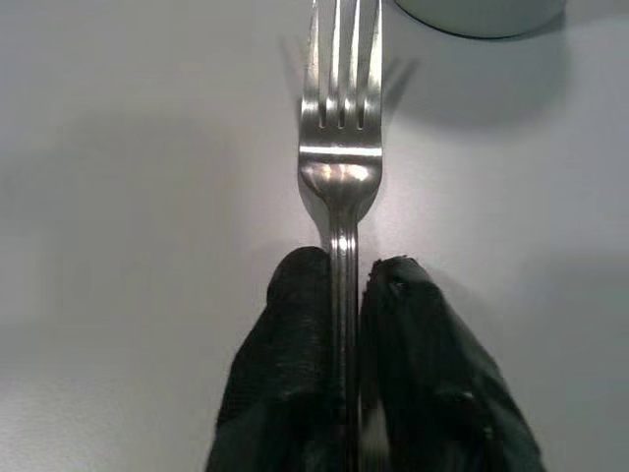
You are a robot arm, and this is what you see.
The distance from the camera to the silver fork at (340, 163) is 0.109 m.
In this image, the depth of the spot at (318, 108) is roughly 0.115 m.
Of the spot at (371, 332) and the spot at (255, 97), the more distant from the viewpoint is the spot at (255, 97).
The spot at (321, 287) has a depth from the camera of 0.079 m.
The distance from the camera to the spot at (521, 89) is 0.129 m.
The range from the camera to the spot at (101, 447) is 0.088 m.
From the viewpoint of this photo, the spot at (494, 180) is 0.116 m away.
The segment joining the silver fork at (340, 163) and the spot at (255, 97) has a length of 0.036 m.
